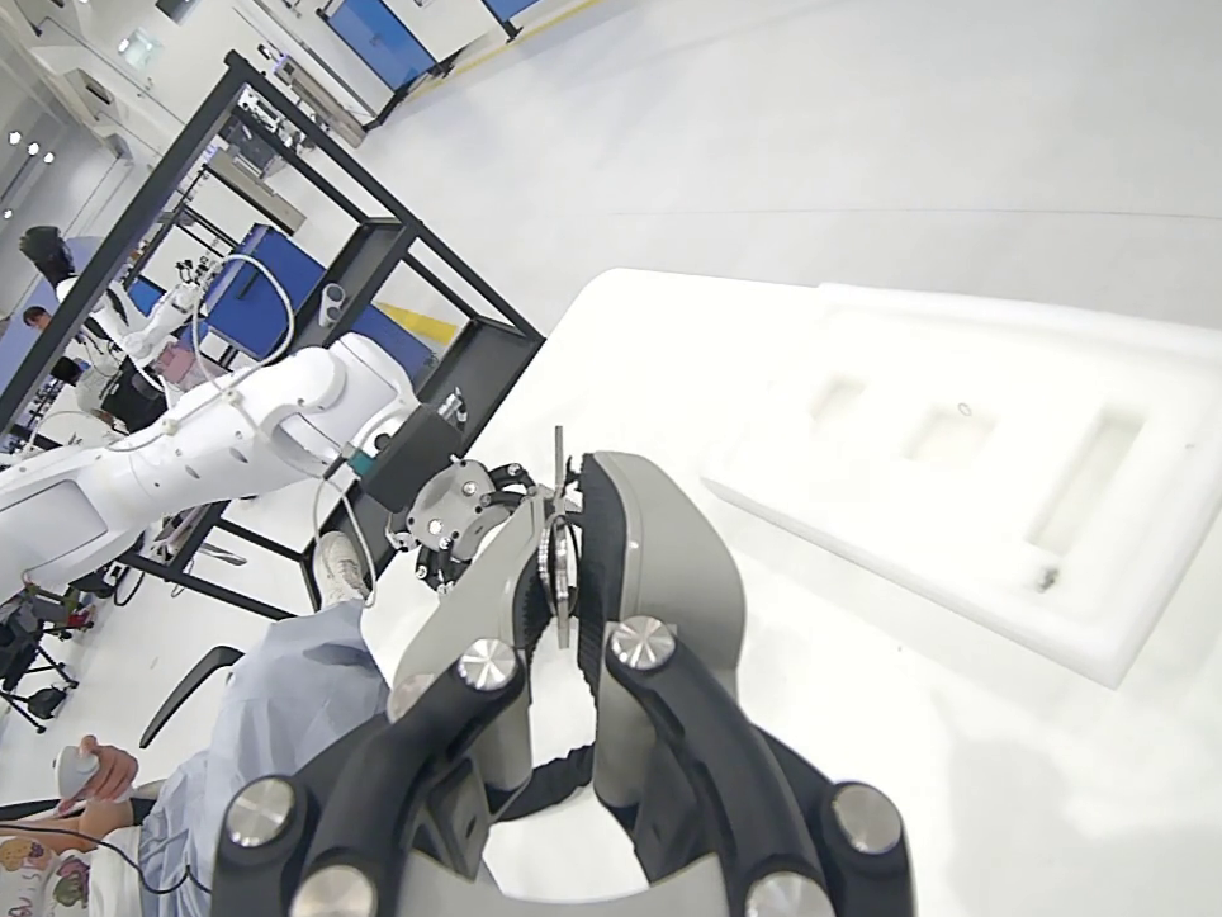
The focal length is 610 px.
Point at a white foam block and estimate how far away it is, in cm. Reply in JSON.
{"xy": [1037, 468], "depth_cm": 36.4}
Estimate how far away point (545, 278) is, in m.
2.179
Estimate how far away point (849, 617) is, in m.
0.426
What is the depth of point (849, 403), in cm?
46.8
